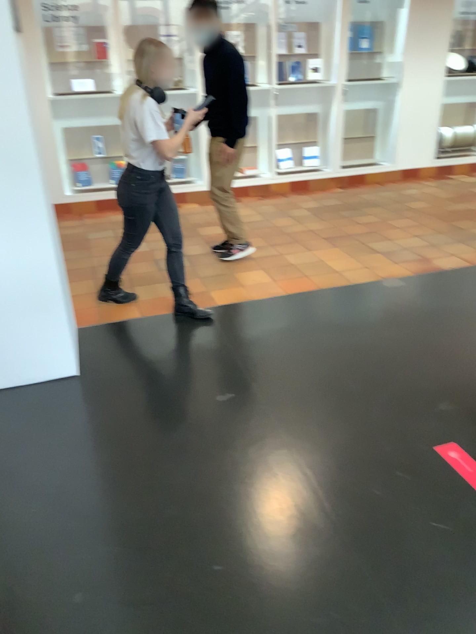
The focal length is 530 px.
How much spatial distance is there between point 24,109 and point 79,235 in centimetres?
280

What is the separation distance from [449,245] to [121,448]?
3.29 metres

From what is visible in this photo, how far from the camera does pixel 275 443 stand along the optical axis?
2.21 meters

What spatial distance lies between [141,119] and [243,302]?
4.31ft

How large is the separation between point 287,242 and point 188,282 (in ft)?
3.81

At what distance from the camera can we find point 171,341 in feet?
9.94

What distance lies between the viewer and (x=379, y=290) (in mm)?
3600

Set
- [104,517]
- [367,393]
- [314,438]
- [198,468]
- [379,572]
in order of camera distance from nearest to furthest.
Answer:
[379,572], [104,517], [198,468], [314,438], [367,393]

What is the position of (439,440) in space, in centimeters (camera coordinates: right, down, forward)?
(84, 54, 218)

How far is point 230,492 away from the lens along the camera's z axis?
1.96m

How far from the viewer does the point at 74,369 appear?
2723 mm

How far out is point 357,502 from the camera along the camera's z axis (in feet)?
6.24

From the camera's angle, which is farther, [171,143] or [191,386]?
[171,143]

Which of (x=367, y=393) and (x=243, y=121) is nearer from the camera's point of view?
(x=367, y=393)

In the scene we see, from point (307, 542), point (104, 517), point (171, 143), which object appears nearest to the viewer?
point (307, 542)

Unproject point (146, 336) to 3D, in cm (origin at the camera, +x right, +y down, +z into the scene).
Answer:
(-53, 16, 310)

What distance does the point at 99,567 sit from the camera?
1688mm

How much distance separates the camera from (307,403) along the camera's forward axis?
246 centimetres

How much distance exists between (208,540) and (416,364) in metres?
1.50

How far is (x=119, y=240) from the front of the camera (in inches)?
130

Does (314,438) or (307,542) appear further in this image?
(314,438)

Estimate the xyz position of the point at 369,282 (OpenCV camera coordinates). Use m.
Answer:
(0.94, -0.20, 3.72)

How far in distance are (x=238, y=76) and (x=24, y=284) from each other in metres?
2.13
